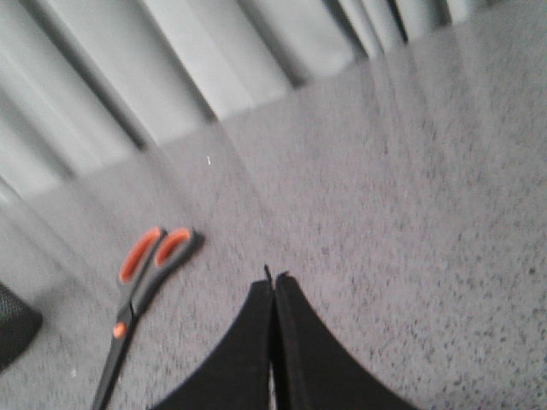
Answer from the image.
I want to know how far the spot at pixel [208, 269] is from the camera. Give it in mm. 353
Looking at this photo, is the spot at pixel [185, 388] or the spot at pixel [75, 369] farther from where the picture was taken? spot at pixel [75, 369]
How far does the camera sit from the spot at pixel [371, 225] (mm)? 302
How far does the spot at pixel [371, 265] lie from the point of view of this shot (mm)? 273
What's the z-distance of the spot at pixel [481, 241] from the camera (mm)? 249
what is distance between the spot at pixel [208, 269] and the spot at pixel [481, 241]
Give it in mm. 210
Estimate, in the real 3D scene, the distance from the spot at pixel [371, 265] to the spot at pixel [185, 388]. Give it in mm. 220
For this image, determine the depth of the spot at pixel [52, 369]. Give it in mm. 340
